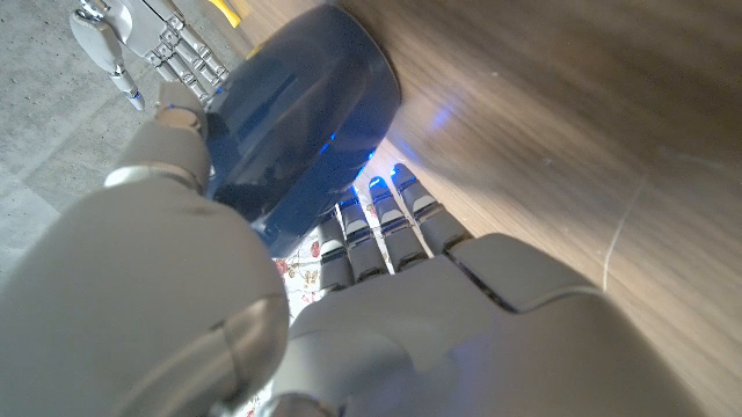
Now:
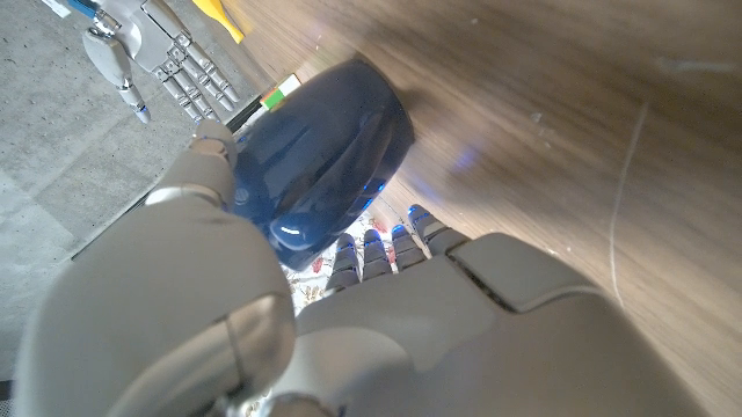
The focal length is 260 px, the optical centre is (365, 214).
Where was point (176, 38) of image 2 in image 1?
[169, 21]
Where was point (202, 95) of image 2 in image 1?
[197, 81]
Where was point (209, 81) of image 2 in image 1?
[204, 66]
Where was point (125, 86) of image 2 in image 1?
[117, 72]
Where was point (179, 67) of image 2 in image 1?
[172, 51]
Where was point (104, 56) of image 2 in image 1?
[94, 40]
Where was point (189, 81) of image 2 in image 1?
[184, 66]
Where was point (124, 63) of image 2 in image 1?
[115, 48]
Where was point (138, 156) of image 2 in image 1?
[129, 138]
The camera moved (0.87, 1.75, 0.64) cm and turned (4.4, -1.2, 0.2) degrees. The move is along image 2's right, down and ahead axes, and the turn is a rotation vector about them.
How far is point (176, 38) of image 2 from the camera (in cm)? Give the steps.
Match in image 1: (169, 21)
Lens distortion: small, but non-square pixels can throw off triangulation
Depth by eye ~ 38.6 cm
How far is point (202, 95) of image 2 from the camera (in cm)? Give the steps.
Match in image 1: (197, 81)
Lens distortion: small, but non-square pixels can throw off triangulation
Depth by eye ~ 44.6 cm
